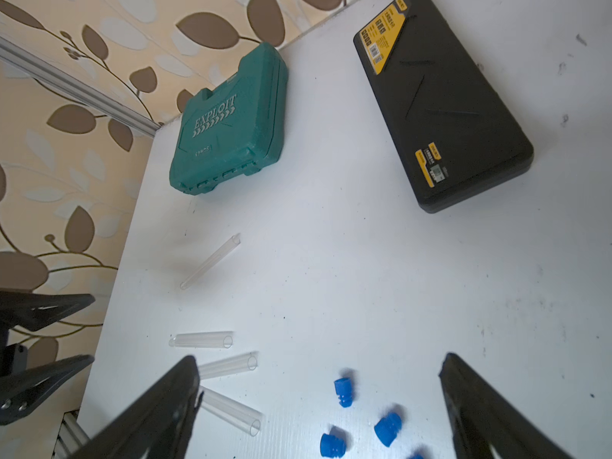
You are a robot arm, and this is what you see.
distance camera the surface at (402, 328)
~9.2in
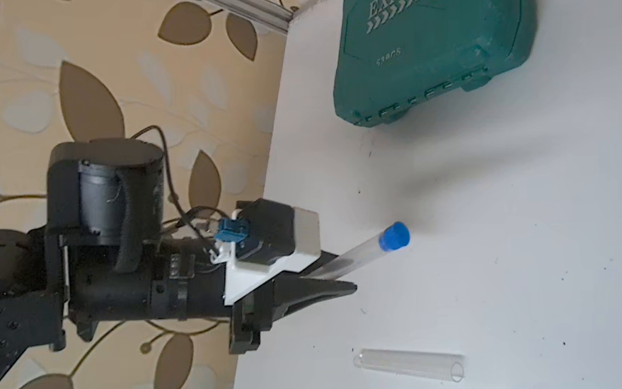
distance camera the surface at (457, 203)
~16.7in
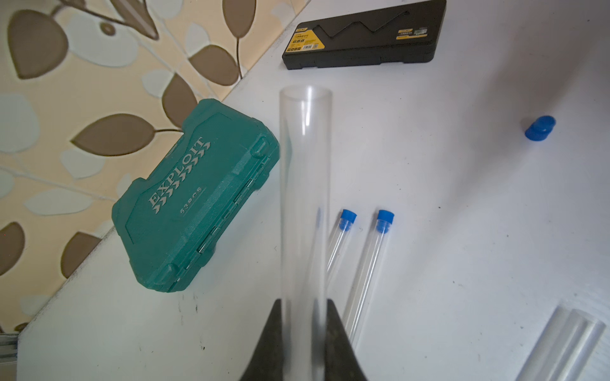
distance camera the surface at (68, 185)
~14.0in
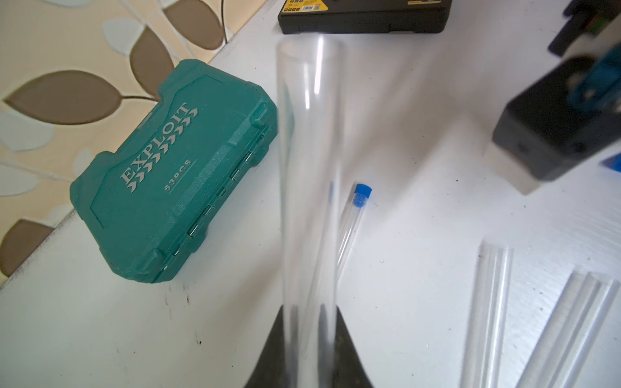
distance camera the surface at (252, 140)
~9.8in
